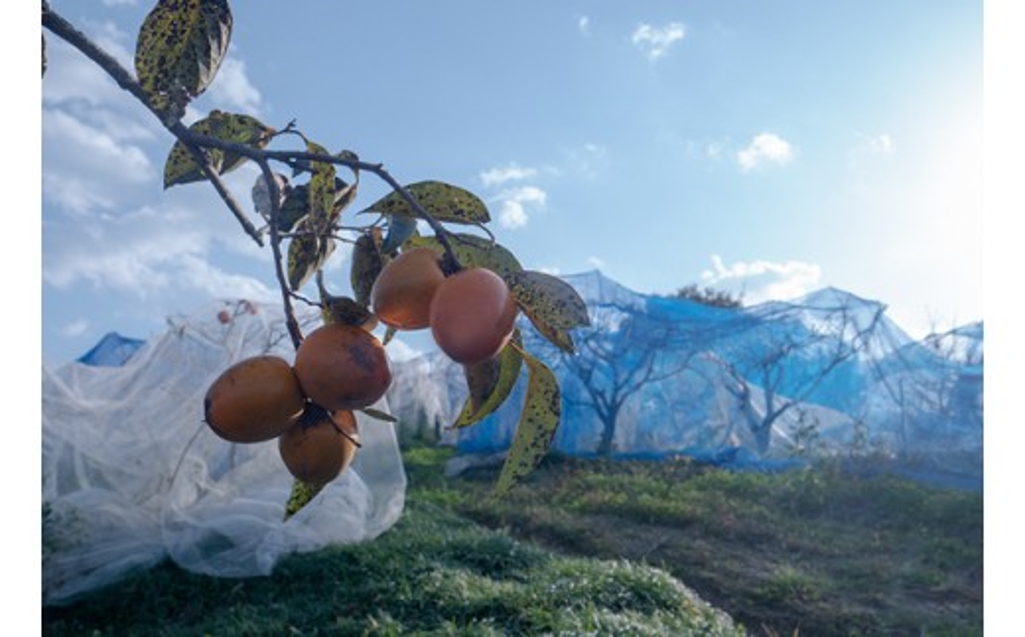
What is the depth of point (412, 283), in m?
0.532
